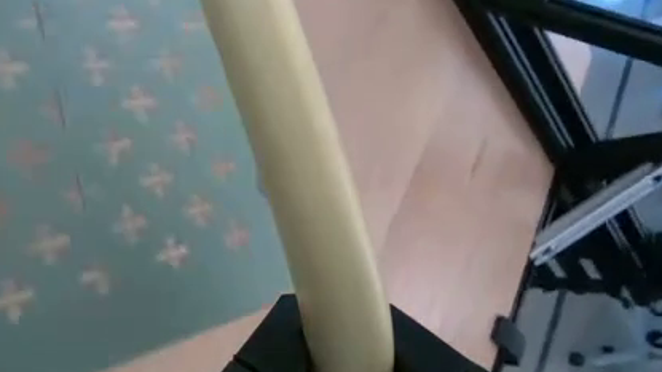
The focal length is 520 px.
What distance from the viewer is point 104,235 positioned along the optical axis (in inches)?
9.40

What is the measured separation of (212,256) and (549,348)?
2.357m

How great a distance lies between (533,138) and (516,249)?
12.0cm

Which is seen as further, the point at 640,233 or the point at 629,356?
the point at 629,356

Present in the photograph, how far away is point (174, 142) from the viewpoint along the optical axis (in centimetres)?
26.9

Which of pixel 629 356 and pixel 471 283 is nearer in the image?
pixel 471 283

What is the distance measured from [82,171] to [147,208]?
36 mm

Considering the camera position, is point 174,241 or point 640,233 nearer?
point 174,241

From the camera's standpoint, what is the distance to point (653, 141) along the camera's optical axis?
1.694 feet

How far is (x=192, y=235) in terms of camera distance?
0.271m

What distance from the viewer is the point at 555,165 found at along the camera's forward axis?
1.880ft

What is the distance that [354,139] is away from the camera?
365 millimetres

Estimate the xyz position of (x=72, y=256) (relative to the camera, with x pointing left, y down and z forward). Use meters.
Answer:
(0.120, 0.032, 0.228)

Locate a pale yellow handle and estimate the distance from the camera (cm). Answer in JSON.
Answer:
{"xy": [291, 206], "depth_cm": 6.1}

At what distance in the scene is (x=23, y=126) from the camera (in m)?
0.219

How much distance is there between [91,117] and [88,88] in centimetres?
1.4

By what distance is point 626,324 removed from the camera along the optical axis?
2870mm

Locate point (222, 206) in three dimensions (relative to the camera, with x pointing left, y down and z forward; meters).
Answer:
(0.061, 0.012, 0.286)
